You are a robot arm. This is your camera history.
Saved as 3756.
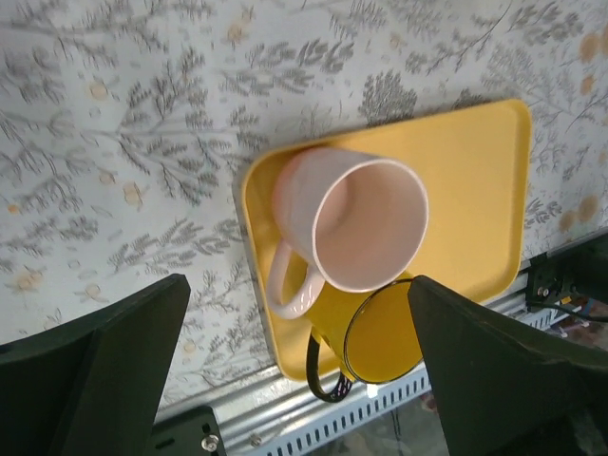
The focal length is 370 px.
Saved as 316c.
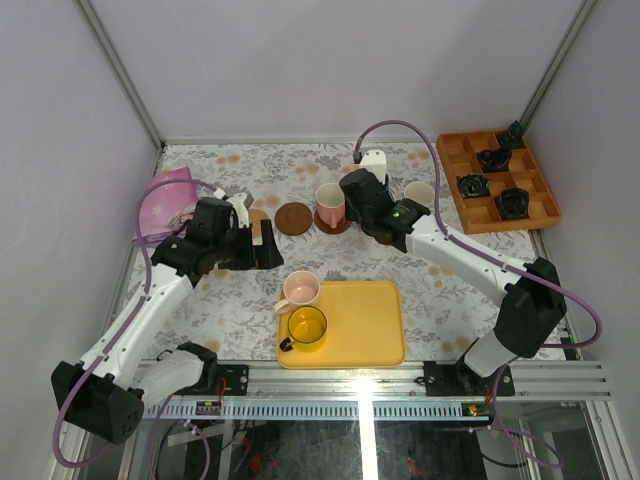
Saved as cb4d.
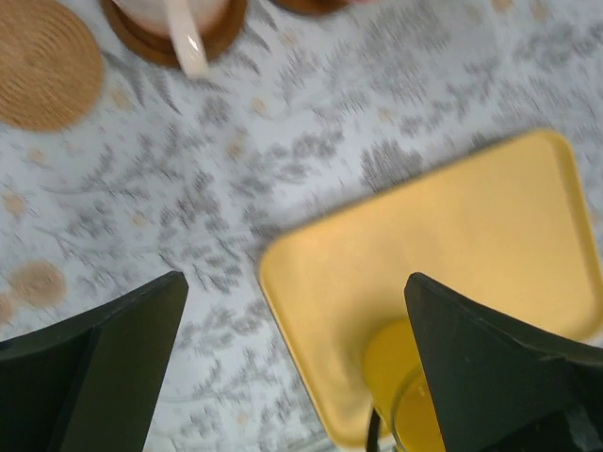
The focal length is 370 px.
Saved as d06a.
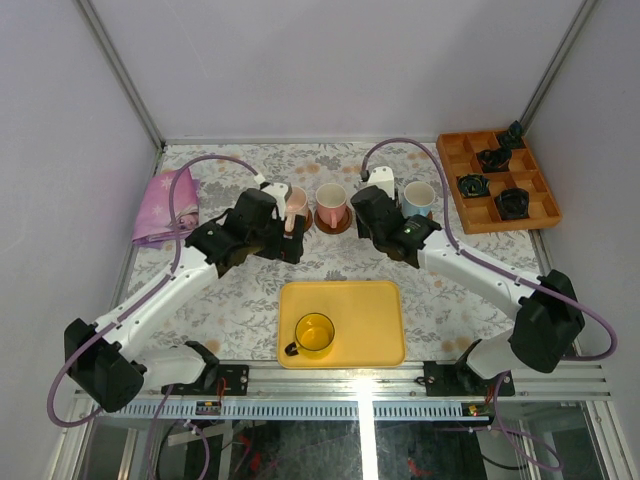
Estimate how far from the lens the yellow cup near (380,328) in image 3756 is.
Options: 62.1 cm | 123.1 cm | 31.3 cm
31.3 cm
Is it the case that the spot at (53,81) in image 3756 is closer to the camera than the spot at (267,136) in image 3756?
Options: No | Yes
Yes
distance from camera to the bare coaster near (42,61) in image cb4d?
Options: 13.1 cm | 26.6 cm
26.6 cm
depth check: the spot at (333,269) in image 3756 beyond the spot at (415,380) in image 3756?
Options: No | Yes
No
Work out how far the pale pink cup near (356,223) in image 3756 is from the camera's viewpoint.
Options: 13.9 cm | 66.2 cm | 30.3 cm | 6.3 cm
30.3 cm
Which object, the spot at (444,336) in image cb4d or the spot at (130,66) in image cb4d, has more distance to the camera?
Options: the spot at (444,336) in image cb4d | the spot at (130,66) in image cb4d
the spot at (130,66) in image cb4d
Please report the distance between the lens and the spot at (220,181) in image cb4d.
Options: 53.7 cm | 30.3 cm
30.3 cm
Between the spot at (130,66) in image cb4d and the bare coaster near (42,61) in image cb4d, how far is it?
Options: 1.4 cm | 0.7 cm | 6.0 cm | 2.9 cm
6.0 cm
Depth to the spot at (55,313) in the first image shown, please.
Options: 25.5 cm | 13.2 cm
25.5 cm
